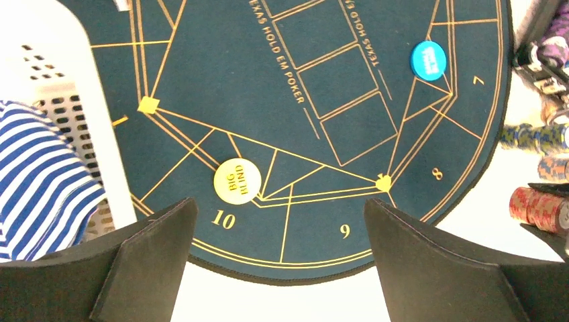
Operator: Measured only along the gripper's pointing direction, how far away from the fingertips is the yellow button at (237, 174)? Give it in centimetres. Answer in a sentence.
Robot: The approach-axis offset between the TCP and the yellow button at (237, 174) is 11.2 centimetres.
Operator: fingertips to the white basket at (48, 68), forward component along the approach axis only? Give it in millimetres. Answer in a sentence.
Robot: Measured along the approach axis, the fingertips are short of the white basket at (48, 68) by 141 millimetres.
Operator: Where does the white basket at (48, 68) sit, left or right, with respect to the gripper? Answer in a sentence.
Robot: Compared with the jaws, the white basket at (48, 68) is off to the left.
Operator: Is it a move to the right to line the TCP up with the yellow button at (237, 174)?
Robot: no
